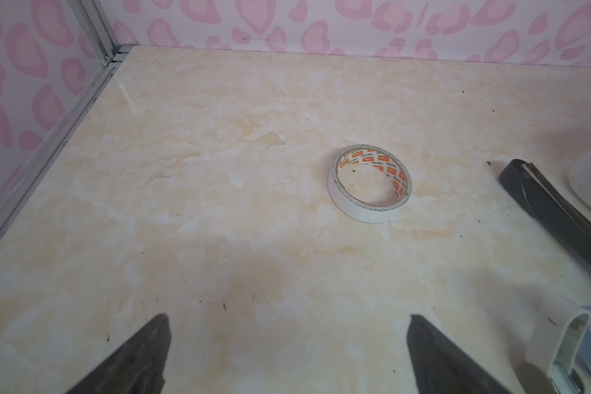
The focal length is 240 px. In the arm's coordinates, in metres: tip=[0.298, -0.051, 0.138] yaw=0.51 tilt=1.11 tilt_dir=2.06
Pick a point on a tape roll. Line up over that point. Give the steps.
Tape roll: at (362, 154)
Going straight down, the gripper lands at: (276, 360)
Error right in the image: about 0.104 m
Error up in the image: about 0.200 m
Image right, in the arm's axes = (cos(yaw), sin(yaw)) = (cos(0.51), sin(0.51)) = (0.873, 0.488)
Image up, in the arm's axes = (-sin(yaw), cos(yaw)) = (-0.488, 0.873)
Move = error right * image right + error up * image up = 0.104 * (0.873, 0.488) + 0.200 * (-0.488, 0.873) = (-0.007, 0.225) m
Goal = tip + move = (0.298, -0.051) + (-0.007, 0.225) = (0.291, 0.174) m
Distance to move = sqrt((-0.007)^2 + 0.225^2) = 0.225 m
Already lined up (within 0.02 m)? 0.225 >= 0.02, so no
